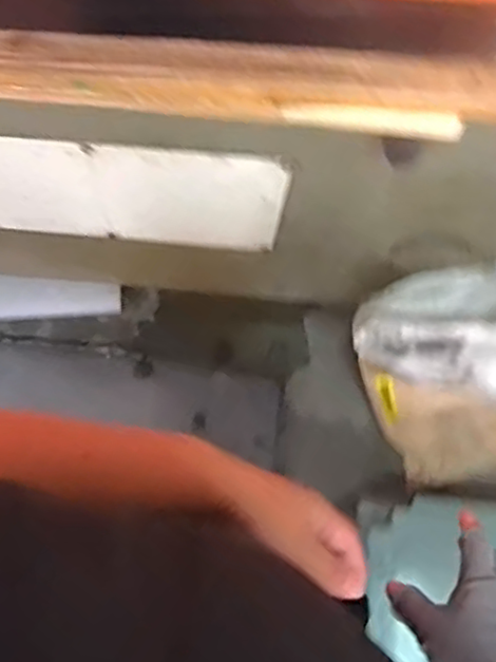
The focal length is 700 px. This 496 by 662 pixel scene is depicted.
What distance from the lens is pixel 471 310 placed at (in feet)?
3.83

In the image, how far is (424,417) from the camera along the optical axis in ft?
4.43

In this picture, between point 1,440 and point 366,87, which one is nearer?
point 1,440

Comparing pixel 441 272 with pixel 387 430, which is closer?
pixel 441 272

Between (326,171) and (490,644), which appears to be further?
(326,171)

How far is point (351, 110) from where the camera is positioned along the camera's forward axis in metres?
0.60

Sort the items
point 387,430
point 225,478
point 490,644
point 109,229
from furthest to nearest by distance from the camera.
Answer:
point 387,430, point 109,229, point 490,644, point 225,478

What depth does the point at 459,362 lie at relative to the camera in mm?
1122

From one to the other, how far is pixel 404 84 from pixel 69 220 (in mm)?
642

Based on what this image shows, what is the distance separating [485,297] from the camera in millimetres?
1148

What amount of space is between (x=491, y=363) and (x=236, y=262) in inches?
20.99

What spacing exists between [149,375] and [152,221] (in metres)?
0.46

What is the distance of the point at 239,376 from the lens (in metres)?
1.49

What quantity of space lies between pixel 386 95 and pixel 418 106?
0.03 meters

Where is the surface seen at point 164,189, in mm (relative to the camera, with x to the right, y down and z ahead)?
(-116, -195, 944)

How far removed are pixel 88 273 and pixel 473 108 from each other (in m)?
0.97

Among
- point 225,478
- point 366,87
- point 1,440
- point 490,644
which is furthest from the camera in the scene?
point 366,87

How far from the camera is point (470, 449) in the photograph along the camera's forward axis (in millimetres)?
1366

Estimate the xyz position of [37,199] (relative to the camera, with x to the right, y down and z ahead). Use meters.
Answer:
(-0.313, -0.195, 1.005)

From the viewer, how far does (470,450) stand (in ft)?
4.49

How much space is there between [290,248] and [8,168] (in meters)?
0.46

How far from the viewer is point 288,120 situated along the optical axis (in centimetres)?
61.4

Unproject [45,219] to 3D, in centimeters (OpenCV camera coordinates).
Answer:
(-31.8, -17.6, 107.1)
